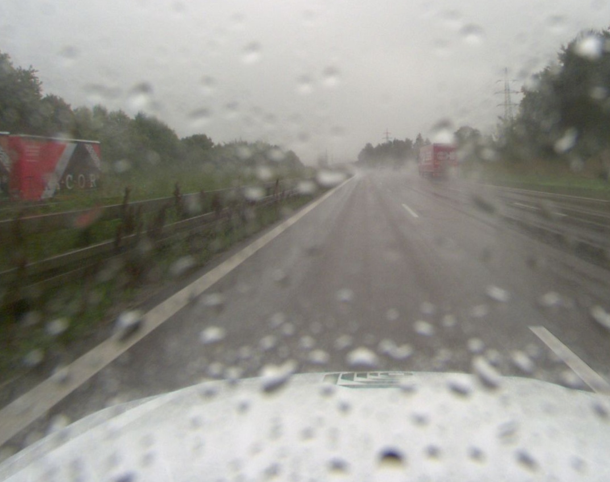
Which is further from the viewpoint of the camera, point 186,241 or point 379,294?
point 186,241

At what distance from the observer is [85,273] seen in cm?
578

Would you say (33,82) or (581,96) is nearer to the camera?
(581,96)

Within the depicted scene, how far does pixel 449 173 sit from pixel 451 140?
3283 mm

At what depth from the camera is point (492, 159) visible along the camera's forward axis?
53496mm

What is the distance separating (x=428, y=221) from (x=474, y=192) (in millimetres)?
5570

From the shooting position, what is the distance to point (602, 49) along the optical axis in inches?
1553

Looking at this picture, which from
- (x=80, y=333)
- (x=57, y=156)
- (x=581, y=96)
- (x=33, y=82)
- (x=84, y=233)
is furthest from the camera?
(x=33, y=82)

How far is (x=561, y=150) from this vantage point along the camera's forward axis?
5011 cm

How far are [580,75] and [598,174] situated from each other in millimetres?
14233

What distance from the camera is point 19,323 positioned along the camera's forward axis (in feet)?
19.6

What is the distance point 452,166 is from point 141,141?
1740 inches

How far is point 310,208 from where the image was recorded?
70.8 feet

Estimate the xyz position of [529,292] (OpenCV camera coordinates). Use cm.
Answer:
(272, 60, 652)

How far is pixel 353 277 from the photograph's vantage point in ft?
25.5

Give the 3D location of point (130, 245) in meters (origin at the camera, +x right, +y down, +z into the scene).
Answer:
(-2.24, 0.01, 7.59)

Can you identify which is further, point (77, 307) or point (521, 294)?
point (521, 294)

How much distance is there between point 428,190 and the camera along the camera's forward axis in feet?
181

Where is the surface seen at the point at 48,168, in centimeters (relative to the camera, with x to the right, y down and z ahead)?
(-1284, -379, 2918)

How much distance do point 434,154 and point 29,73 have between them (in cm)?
3796

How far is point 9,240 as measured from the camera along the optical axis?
5255 mm

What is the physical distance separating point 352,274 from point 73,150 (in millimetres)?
27779

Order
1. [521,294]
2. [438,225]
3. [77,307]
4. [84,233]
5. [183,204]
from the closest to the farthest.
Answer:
1. [77,307]
2. [521,294]
3. [84,233]
4. [183,204]
5. [438,225]
